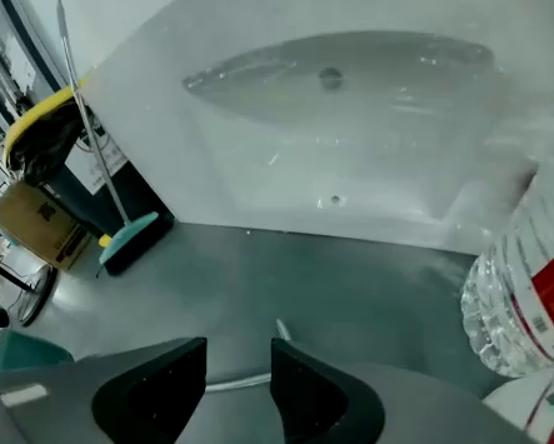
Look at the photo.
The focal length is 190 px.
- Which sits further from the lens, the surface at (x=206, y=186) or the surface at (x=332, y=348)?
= surface at (x=206, y=186)
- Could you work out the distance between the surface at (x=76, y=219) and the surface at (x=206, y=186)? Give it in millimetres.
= 559
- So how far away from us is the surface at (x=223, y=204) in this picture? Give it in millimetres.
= 498
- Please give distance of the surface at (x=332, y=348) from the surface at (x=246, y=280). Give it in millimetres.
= 235
